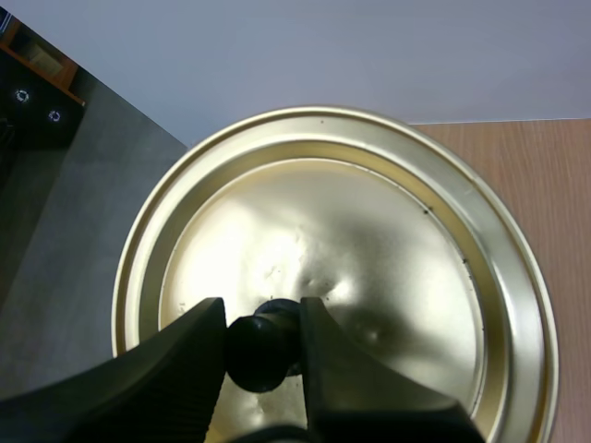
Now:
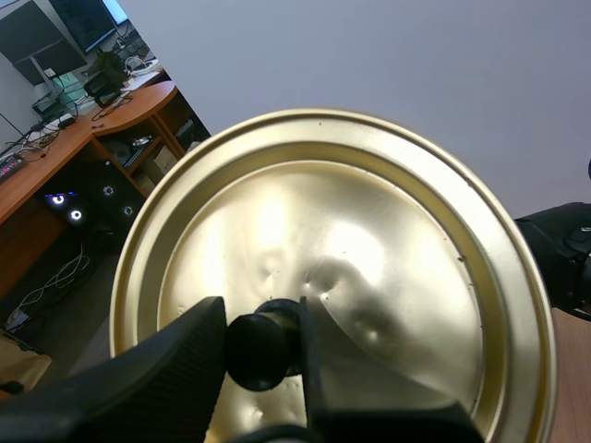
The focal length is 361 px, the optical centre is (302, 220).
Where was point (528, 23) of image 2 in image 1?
out of view
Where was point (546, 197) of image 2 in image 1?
[552, 82]
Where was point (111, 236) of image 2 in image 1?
[13, 129]
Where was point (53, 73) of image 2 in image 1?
out of view
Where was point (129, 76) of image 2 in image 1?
out of view
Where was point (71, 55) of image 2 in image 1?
out of view
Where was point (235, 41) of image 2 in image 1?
out of view
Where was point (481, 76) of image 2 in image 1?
out of view
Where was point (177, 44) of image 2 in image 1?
out of view
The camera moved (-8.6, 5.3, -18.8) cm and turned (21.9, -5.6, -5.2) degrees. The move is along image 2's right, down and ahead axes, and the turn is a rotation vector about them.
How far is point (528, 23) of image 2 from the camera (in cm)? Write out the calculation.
Match in image 1: out of view, so can't triangulate
Estimated depth ~ 34.6 cm
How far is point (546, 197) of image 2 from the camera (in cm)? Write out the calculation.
Match in image 1: (552, 82)
Lens distortion: small
With the camera's turn undone = (552, 82) rotated by (-21.9, 5.6, 5.2) degrees = (597, 246)
Disparity in x = 597 - 546 = 51 px
Pixels from centre = 597 - 302 = 295 px
Depth = (focal length * move right - pixels from centre * move ahead) / disparity = (361 * (-8.6) - 295 * (-18.8)) / 51 = (-3104.6 - (-5546)) / 51 = 2441.4 / 51 = 47.9 cm
